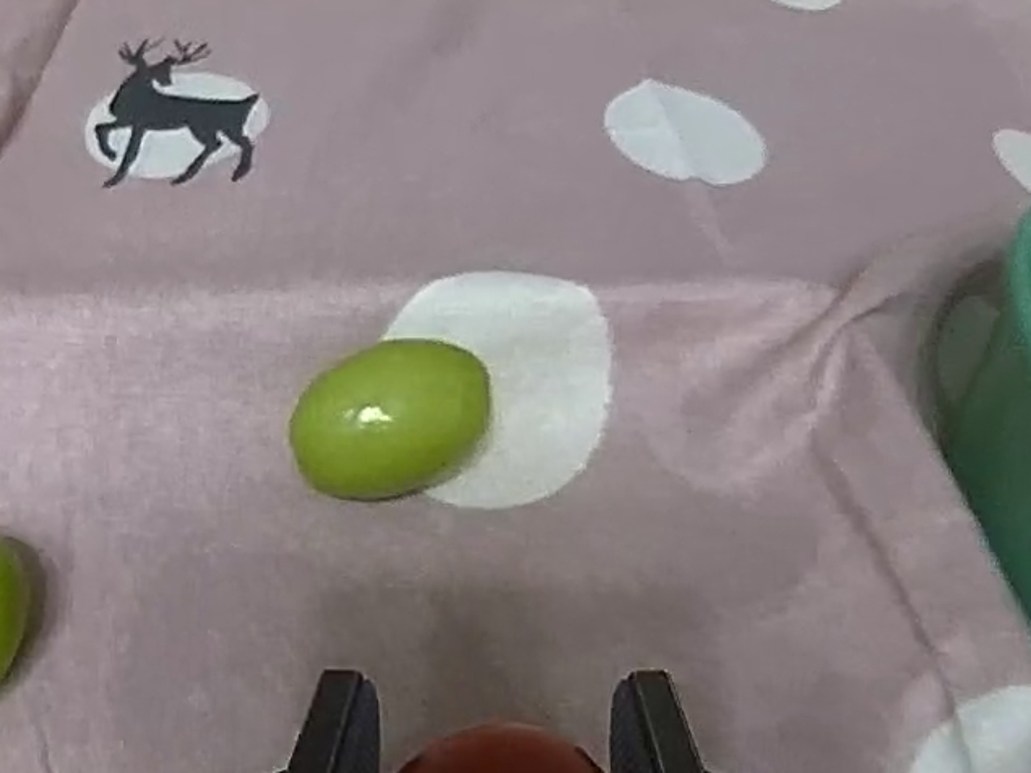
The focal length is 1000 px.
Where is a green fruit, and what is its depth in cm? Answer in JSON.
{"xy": [393, 419], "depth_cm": 23.4}
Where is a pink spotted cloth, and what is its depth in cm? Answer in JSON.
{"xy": [647, 2], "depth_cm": 45.0}
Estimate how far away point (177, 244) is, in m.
0.294
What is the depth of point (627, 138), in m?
0.377
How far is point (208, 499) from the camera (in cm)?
24.2
